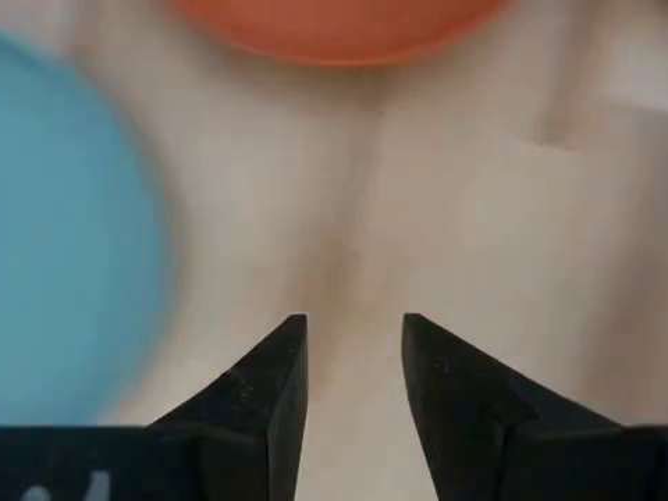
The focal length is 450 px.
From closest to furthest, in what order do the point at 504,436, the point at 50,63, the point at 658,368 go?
the point at 504,436 → the point at 50,63 → the point at 658,368

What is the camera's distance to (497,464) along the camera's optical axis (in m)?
0.063

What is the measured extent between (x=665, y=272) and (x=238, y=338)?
0.618 ft

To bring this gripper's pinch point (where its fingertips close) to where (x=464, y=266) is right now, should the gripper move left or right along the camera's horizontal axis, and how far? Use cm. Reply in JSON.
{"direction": "right", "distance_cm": 4.9}

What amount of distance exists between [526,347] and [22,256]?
8.80 inches

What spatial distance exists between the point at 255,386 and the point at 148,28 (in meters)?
0.181

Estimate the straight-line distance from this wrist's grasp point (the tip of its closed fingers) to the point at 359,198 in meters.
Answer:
0.095

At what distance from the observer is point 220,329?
0.195 meters

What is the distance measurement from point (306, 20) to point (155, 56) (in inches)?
2.63

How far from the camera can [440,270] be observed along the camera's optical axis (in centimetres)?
19.7

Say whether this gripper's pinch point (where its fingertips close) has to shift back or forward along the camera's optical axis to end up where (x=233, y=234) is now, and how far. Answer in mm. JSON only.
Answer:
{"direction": "forward", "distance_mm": 84}

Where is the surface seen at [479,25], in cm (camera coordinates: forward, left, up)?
(17.8, -5.7, 8.8)

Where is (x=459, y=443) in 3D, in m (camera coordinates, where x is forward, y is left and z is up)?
(0.075, -0.021, -0.032)

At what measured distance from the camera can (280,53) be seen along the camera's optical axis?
180 mm

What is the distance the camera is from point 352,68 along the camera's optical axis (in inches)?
7.58

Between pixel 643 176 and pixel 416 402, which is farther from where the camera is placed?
pixel 643 176

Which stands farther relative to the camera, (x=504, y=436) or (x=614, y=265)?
(x=614, y=265)

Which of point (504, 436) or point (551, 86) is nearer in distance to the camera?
point (504, 436)

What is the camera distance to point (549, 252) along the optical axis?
19.8 centimetres

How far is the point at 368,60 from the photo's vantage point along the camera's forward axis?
0.180 m

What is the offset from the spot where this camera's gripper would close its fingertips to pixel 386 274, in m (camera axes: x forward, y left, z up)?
(0.087, -0.016, 0.009)

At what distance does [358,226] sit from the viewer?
195mm

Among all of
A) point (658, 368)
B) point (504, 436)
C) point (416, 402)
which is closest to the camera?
point (504, 436)

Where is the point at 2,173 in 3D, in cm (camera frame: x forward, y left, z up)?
(18.9, 14.4, 3.4)

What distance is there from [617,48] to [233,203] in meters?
0.177

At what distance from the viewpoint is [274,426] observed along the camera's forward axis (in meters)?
0.063

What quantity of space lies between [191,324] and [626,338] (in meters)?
0.191
